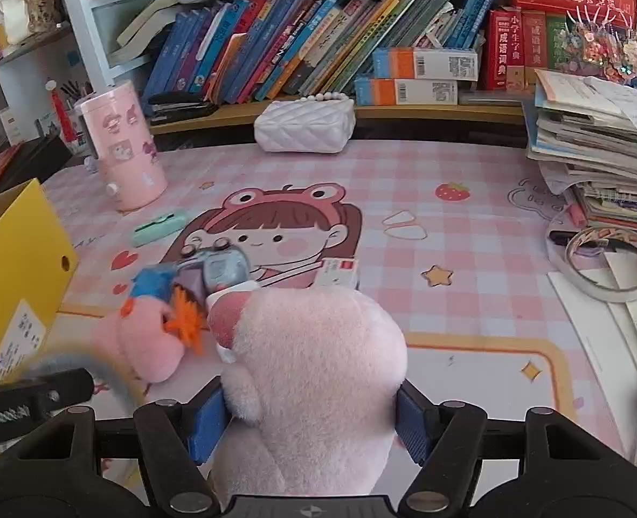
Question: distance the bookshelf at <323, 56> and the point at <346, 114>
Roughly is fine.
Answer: roughly 6 inches

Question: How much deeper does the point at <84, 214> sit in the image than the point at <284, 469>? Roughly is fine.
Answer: roughly 16 inches

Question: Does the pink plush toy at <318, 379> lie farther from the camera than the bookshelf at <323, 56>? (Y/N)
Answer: N

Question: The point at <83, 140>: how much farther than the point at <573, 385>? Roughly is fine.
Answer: roughly 22 inches

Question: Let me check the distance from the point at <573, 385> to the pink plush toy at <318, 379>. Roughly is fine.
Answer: roughly 8 inches

